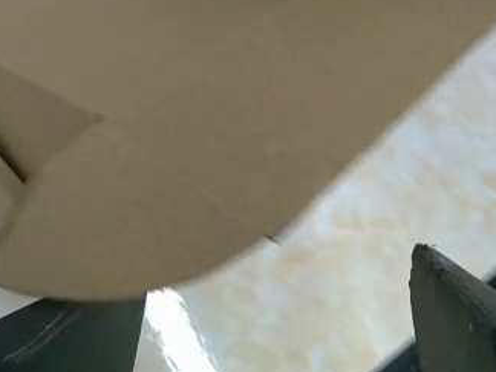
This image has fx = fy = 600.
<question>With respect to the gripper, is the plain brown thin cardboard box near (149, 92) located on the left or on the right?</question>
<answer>Going by the photo, left.</answer>
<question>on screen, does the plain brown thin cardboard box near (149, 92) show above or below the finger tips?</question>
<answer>The plain brown thin cardboard box near (149, 92) appears above the finger tips in the image.</answer>
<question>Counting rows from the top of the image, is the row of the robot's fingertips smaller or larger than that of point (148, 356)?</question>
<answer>The row number is smaller for the robot's fingertips.</answer>
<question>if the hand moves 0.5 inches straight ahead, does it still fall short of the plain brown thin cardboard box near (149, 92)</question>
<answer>Yes</answer>
